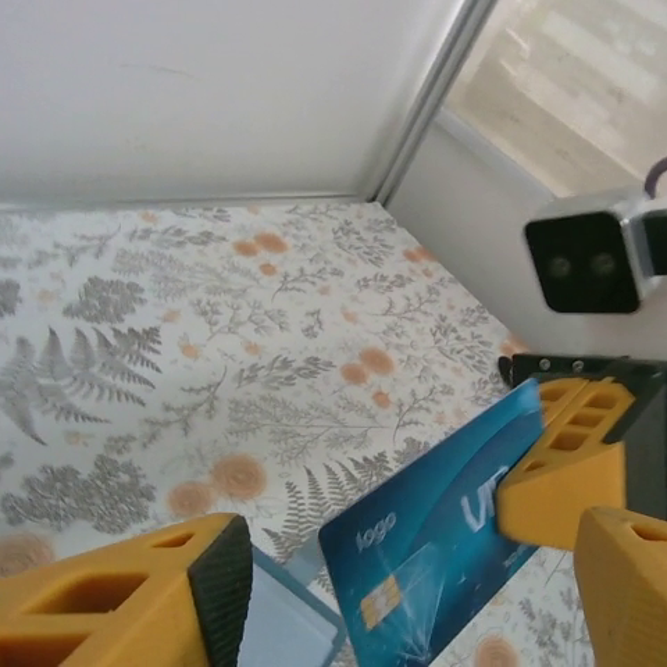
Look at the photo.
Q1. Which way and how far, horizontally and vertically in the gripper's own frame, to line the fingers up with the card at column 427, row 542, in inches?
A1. Go 0.2in to the right and 1.4in down.

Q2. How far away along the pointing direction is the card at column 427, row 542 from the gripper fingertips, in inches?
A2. Close to 1.3in.

